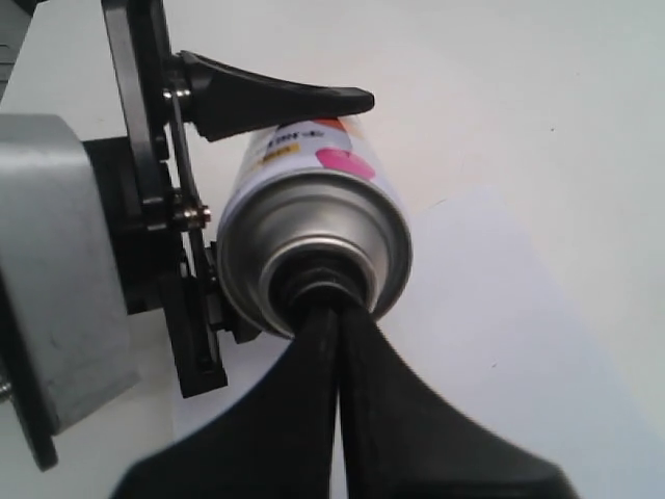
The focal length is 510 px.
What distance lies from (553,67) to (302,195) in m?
0.365

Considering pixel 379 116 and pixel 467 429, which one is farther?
pixel 379 116

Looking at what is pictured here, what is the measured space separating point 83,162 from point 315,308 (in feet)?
0.217

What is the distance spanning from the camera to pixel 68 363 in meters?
0.130

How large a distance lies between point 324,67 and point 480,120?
0.170m

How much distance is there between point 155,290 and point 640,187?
0.302m

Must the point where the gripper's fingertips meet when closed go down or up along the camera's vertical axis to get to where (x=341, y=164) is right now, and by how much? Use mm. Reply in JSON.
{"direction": "up", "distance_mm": 52}

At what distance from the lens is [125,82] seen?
0.178 meters

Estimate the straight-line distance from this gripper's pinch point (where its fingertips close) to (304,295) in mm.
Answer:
21

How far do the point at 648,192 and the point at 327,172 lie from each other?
0.272m

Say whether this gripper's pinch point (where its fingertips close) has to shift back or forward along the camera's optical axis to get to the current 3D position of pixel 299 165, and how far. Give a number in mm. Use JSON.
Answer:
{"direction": "forward", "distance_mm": 28}

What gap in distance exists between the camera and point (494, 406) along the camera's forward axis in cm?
25.8

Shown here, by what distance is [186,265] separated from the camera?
21.1 centimetres

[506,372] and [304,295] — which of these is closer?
[304,295]

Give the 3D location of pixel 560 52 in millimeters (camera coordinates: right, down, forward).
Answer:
(195, -149, 440)

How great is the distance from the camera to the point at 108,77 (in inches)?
22.04

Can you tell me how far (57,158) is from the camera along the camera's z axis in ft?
0.393

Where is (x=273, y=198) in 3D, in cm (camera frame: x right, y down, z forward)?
(-1.6, -0.9, 14.5)

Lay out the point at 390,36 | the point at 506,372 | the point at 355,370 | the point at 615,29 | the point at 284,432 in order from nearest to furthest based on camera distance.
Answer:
the point at 284,432 → the point at 355,370 → the point at 506,372 → the point at 615,29 → the point at 390,36

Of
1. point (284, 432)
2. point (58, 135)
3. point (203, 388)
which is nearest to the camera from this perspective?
point (284, 432)

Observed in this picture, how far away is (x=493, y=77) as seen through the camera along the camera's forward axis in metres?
0.435

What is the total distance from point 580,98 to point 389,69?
6.46 inches

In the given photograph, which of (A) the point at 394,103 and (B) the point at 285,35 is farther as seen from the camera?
(B) the point at 285,35

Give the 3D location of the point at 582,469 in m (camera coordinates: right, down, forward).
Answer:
(0.113, 0.109, 0.233)

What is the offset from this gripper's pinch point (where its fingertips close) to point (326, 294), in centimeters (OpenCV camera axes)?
(-0.3, -1.7, 1.0)

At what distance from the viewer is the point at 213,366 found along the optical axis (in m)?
0.228

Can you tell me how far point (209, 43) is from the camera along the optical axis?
22.42 inches
